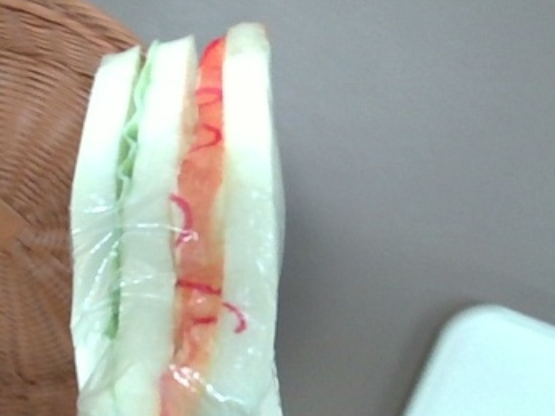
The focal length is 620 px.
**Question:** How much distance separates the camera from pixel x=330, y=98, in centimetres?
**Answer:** Its depth is about 40.5 centimetres.

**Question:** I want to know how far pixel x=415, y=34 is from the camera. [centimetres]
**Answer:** 40.3 centimetres from the camera.

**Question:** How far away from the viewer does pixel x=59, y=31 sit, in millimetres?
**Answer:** Somewhere near 338 millimetres.

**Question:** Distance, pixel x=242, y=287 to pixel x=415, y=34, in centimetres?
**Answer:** I get 31.1 centimetres.

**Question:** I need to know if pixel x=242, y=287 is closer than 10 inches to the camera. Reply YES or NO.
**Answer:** YES

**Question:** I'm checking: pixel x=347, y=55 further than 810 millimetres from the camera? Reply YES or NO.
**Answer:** NO

